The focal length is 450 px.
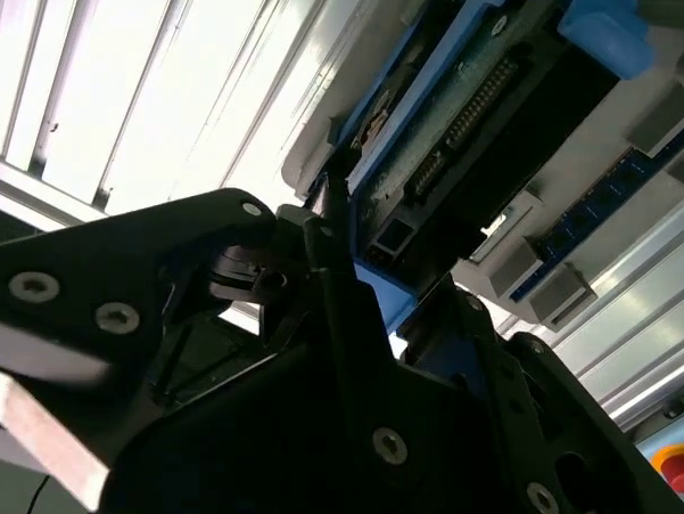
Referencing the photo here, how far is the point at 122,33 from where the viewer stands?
23.2 centimetres

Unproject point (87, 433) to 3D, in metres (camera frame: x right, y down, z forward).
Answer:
(-0.034, 0.024, 0.060)

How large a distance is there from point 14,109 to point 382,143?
234 mm

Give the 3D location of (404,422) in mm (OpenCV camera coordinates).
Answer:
(10, 25, 69)

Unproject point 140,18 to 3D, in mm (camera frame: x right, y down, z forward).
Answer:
(-103, -122, 228)

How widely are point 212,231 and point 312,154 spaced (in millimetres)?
161

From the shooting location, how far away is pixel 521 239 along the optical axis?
0.908 feet

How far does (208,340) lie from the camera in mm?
1393

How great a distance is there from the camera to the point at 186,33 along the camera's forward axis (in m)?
0.231

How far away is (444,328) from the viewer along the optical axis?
118 millimetres

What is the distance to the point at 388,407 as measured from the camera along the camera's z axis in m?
0.070

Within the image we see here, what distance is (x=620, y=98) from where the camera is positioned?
23.0cm

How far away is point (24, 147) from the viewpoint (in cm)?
26.7

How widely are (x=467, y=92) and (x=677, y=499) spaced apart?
96 mm

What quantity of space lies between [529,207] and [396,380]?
0.695ft

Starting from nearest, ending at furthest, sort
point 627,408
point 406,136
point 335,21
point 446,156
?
point 446,156, point 406,136, point 335,21, point 627,408

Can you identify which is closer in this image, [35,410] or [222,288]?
[35,410]

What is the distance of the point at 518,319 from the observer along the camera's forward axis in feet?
1.069

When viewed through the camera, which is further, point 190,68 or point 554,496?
point 190,68

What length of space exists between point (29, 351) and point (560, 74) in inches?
4.31

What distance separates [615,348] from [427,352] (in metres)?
0.285

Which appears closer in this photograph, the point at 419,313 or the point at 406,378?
the point at 406,378

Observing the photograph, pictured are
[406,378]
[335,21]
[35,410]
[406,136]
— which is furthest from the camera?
[335,21]
